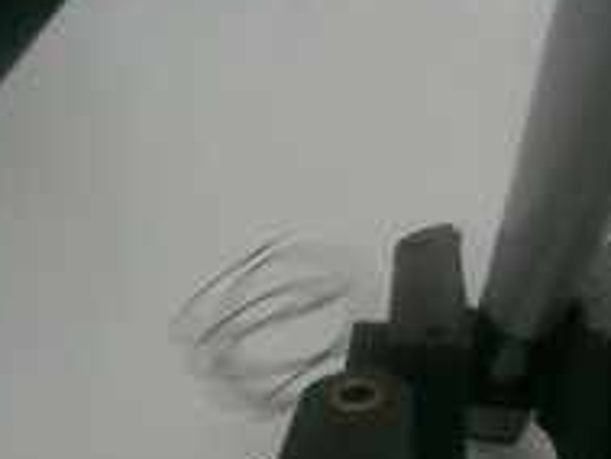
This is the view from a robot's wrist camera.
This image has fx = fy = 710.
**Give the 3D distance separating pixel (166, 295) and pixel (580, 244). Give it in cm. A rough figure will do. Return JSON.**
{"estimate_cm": 12}

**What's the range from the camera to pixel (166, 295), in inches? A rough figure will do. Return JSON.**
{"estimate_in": 7}

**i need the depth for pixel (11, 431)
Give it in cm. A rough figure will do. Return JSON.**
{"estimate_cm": 18}

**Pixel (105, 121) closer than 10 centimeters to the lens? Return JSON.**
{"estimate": false}

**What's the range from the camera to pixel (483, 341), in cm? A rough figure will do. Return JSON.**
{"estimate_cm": 9}

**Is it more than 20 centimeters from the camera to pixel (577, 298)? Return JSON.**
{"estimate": false}

